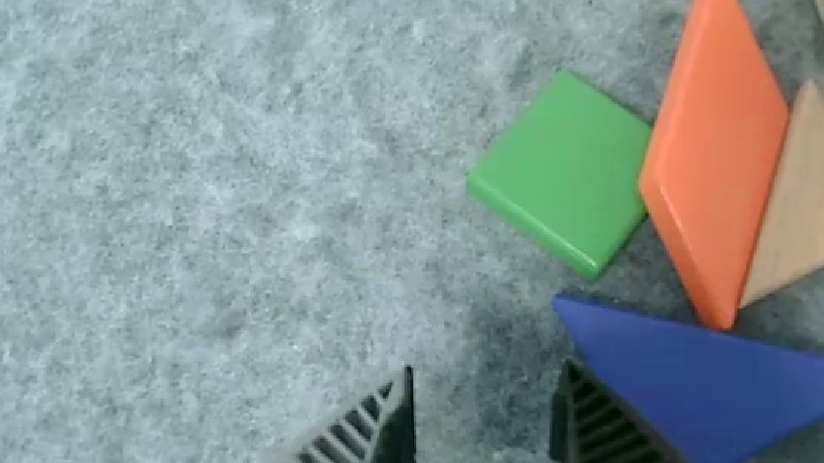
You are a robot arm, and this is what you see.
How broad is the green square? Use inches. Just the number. 1.3
